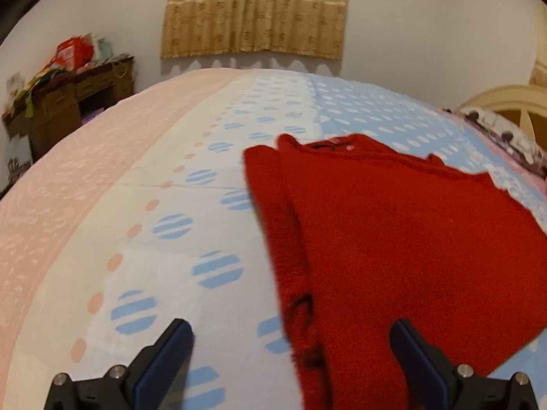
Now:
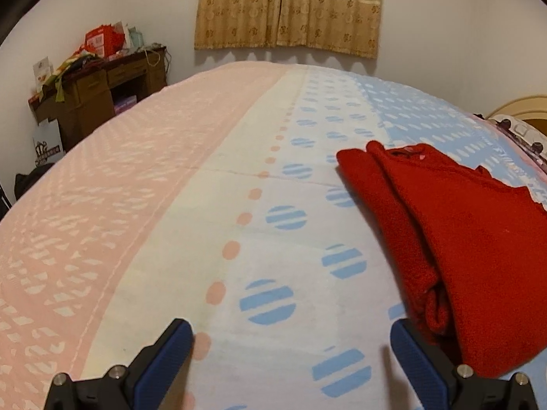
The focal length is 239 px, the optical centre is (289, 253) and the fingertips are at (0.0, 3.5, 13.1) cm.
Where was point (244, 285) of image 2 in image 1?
[118, 296]
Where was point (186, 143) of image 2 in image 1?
[112, 159]
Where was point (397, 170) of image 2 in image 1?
[304, 163]
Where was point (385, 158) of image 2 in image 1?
[292, 152]
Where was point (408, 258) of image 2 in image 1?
[281, 263]
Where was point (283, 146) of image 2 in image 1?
[198, 153]
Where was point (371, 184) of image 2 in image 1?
[267, 182]
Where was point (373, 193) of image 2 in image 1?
[266, 191]
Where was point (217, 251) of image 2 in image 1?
[104, 263]
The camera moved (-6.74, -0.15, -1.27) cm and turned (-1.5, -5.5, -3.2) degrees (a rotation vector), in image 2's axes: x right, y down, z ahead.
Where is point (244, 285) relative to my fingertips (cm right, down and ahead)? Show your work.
Same point in image 1: (118, 296)
Lens distortion: too large to triangulate
Depth ≈ 14.0 cm
Right of the camera = (x − centre x) × depth / focal length = (244 − 289) × 14.0 / 239 = -2.6 cm
Down from the camera = (y − centre y) × depth / focal length = (285 − 253) × 14.0 / 239 = 1.9 cm
From the fingertips = (right, down, depth) − fingertips = (-2.6, 1.9, 14.0) − (0.0, 3.5, 13.1) = (-2.6, -1.6, 0.9) cm
Would closing now pinch that exact spot? maybe
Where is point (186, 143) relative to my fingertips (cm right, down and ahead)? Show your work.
Same point in image 1: (112, 159)
Lens distortion: too large to triangulate
Depth ≈ 24.9 cm
Right of the camera ≈ -12.6 cm
Down from the camera ≈ -13.4 cm
From the fingertips = (right, down, depth) − fingertips = (-12.6, -13.4, 24.9) − (0.0, 3.5, 13.1) = (-12.6, -16.9, 11.8) cm
Would closing now pinch that exact spot? no
